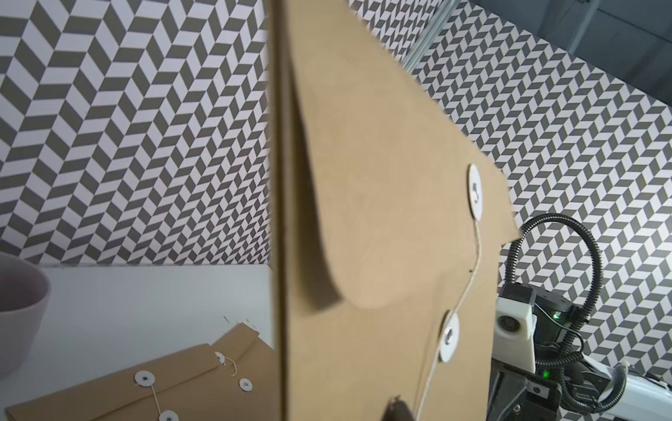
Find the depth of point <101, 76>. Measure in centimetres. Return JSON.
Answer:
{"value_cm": 40.4}
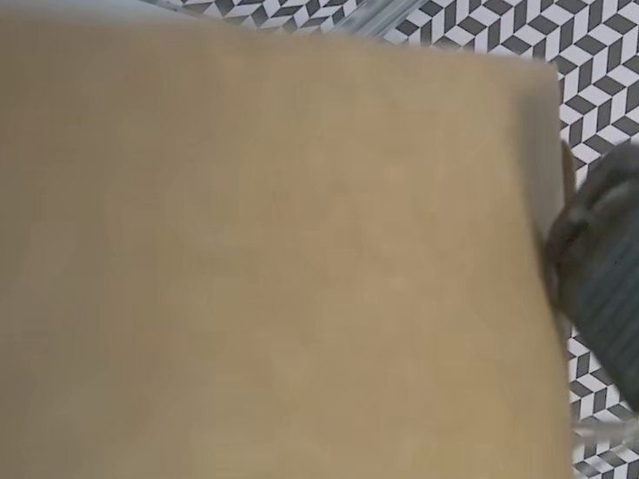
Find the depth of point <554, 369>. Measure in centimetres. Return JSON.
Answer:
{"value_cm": 6.1}
